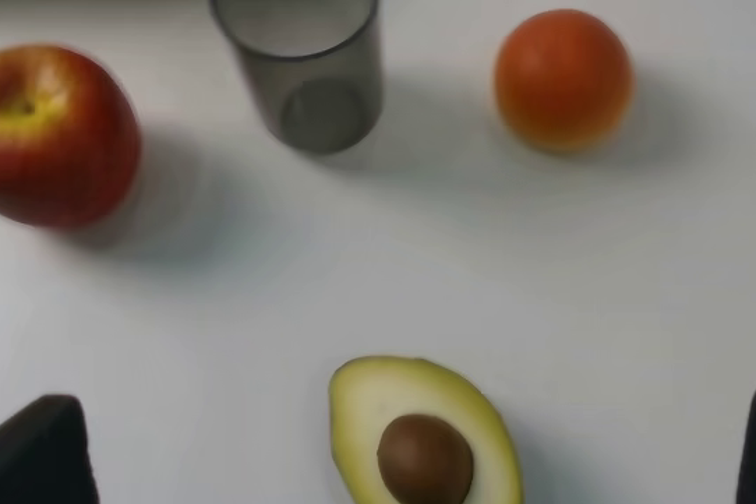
Lateral offset direction of the apple relative to the TCP: left or right?
Left.
Checking: how far is the apple from my camera right now, in cm?
Approximately 34.0 cm.
